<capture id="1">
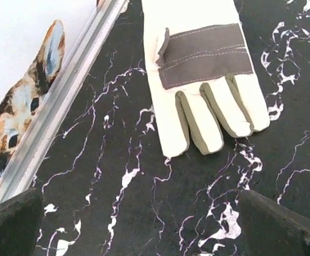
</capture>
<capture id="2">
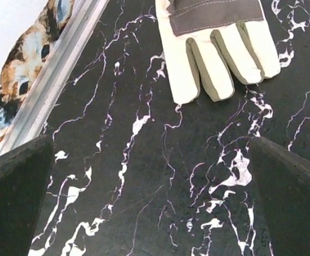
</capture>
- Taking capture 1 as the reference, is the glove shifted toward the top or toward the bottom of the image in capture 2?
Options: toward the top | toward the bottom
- toward the top
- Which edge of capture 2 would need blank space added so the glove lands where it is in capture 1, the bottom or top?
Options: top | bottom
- top
